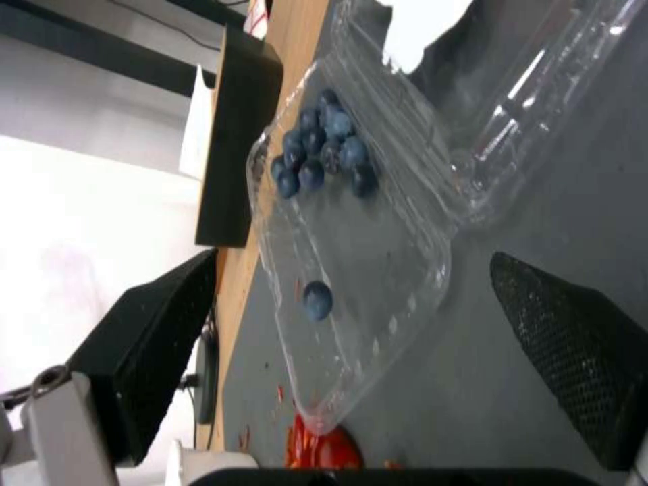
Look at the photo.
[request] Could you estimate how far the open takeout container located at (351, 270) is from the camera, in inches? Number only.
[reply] 9.6
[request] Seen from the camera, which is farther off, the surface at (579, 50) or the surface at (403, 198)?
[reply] surface at (403, 198)
